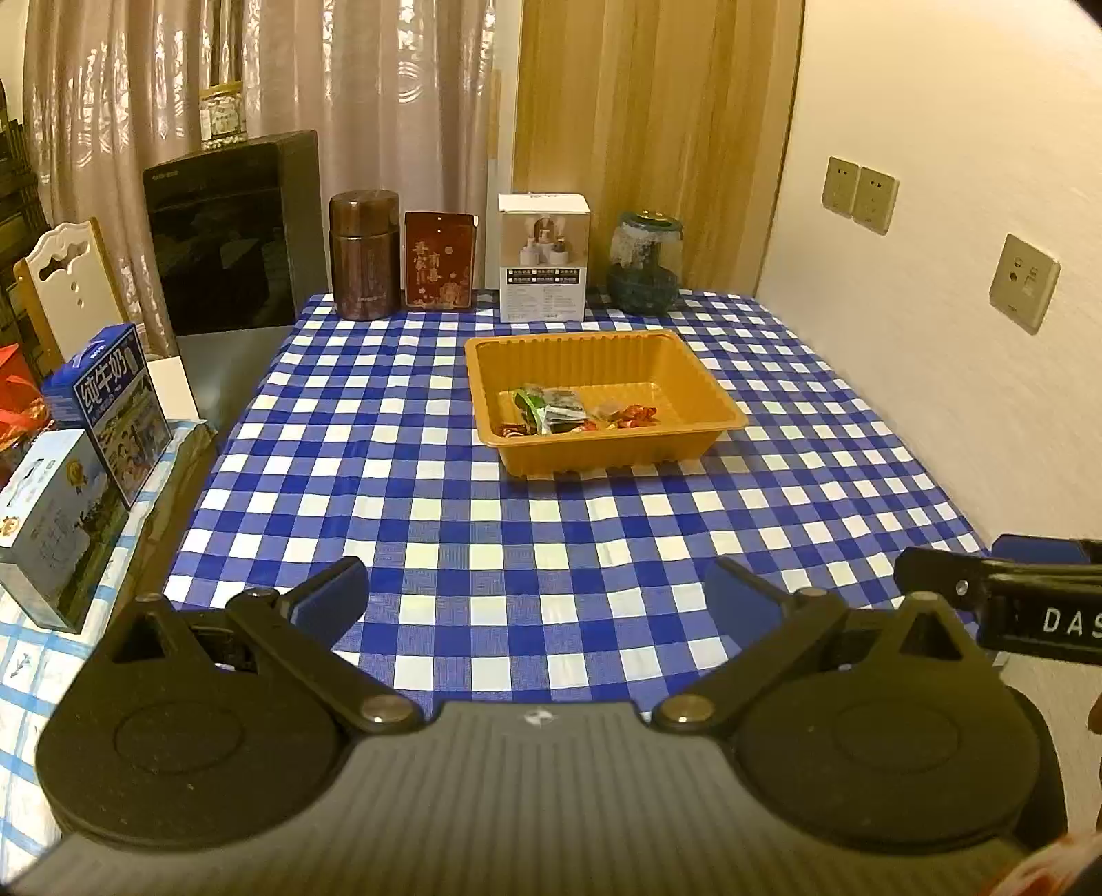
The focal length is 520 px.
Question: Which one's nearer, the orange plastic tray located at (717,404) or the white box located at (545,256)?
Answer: the orange plastic tray

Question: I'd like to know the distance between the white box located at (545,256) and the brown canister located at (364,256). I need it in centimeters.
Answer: 27.5 centimeters

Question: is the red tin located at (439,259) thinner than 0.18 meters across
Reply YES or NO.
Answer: YES

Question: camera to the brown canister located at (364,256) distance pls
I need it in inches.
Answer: 28.2 inches

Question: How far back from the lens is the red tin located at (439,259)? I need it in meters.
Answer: 0.755 meters

